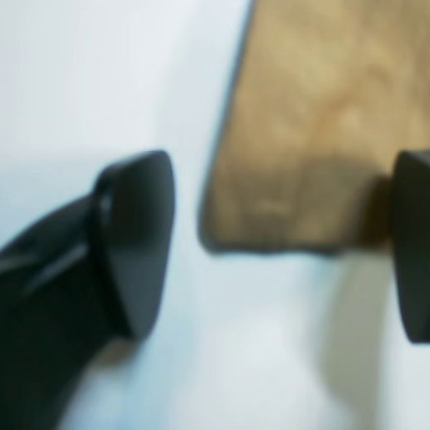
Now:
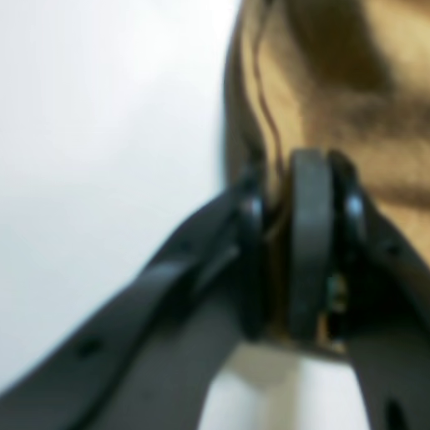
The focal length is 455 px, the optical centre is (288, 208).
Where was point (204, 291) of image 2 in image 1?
on the gripper
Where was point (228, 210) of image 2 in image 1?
on the gripper
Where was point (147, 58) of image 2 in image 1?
out of view
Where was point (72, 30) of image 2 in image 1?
out of view
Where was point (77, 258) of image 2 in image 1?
out of view
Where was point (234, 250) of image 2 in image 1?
on the gripper
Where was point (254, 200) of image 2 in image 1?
on the gripper
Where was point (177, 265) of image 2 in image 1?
on the gripper
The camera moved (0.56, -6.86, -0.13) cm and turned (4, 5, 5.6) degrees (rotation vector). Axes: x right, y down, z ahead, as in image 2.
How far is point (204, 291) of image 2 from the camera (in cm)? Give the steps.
Match in image 1: it moves with the camera, so can't triangulate
Depth ~ 8.1 cm
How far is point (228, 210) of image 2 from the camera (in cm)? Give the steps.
Match in image 1: it moves with the camera, so can't triangulate
Depth ~ 9.6 cm
